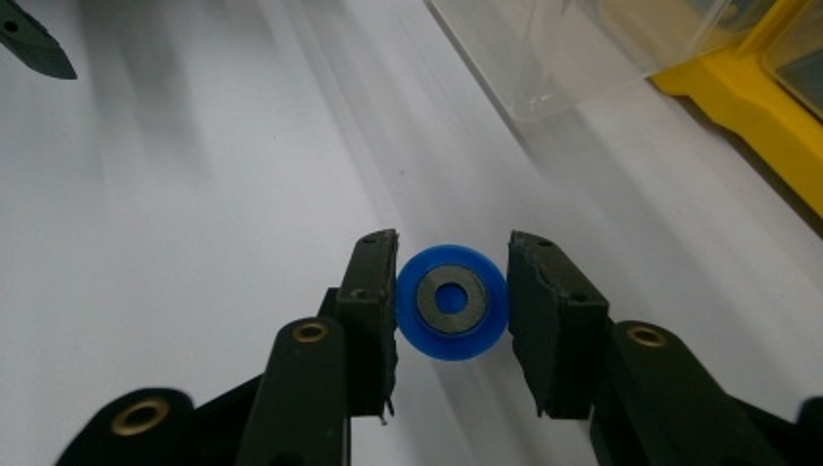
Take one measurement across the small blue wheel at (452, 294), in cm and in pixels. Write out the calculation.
Physical span ~ 2.3 cm
Opposite edges: (452, 245), (452, 360)
Span in pixels = 360 - 245 = 115 px
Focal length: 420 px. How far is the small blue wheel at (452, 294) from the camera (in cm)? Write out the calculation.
Distance from the camera = focal length * physical span / span in pixels = 420 * 2.3 / 115 = 8.4 cm
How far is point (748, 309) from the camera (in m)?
0.14
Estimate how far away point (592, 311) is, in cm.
6.8
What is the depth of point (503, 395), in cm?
12.9
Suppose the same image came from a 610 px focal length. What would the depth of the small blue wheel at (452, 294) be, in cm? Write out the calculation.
Distance from the camera = focal length * physical span / span in pixels = 610 * 2.3 / 115 = 12.2 cm
